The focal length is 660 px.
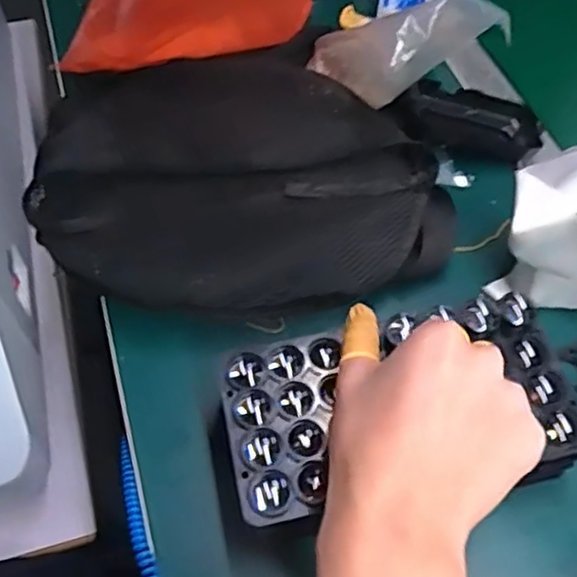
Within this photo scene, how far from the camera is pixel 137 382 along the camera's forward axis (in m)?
0.44

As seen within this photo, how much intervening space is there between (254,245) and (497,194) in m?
0.21

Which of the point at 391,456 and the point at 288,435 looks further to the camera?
the point at 288,435

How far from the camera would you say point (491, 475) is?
278mm

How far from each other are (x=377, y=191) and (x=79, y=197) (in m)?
0.22

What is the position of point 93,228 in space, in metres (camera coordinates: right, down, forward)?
(-0.142, -0.044, 0.485)

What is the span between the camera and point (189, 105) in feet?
1.68

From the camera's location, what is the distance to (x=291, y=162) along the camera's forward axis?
49.3 centimetres

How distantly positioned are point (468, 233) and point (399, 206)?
6.2 centimetres

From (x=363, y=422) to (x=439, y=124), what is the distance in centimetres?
34.2

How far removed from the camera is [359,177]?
0.47 metres

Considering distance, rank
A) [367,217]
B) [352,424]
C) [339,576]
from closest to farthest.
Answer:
[339,576]
[352,424]
[367,217]

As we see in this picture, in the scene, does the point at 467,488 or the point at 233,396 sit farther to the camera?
the point at 233,396

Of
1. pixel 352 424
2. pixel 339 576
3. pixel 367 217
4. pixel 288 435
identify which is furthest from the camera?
pixel 367 217

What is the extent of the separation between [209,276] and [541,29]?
56.6 centimetres

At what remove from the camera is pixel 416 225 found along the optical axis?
1.557 ft

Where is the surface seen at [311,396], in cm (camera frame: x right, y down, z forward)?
(1.3, 6.1, 37.2)

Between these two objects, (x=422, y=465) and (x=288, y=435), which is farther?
(x=288, y=435)

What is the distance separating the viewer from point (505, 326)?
0.39 m

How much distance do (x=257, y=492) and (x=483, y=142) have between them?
354 millimetres

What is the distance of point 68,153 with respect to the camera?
1.650ft

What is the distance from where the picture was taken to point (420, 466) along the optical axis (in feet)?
0.88

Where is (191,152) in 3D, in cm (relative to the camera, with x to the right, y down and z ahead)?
(-7.3, -10.2, 49.8)
